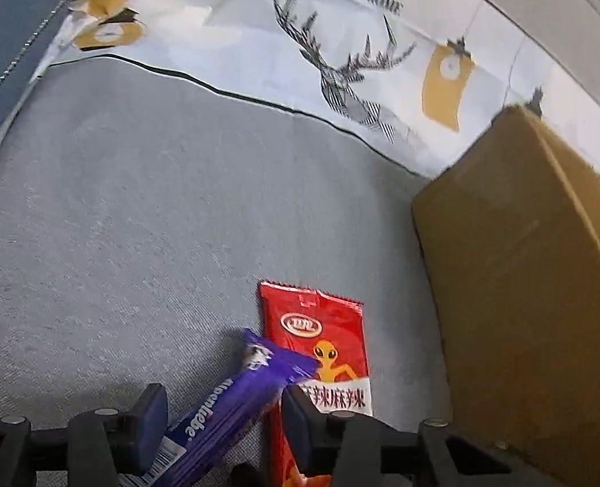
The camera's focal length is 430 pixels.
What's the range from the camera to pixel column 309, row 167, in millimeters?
310 millimeters
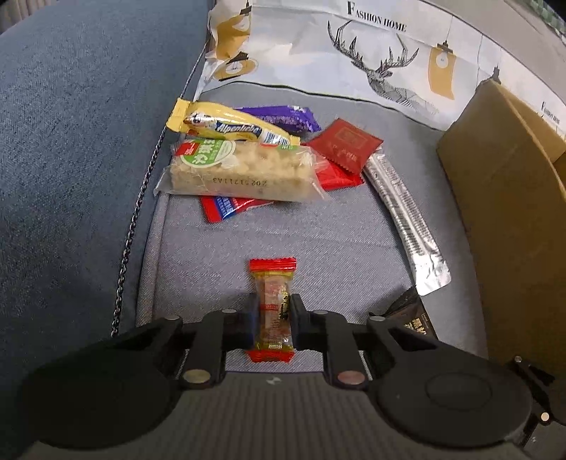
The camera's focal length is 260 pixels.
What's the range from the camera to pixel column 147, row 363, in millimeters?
61 millimeters
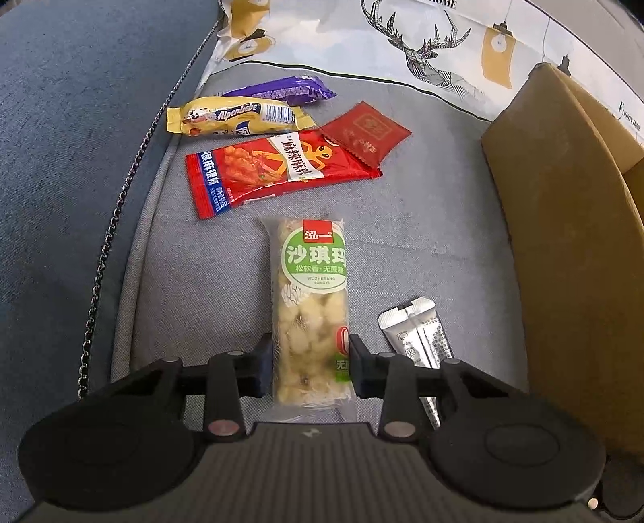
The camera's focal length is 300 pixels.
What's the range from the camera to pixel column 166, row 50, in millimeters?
166 millimeters
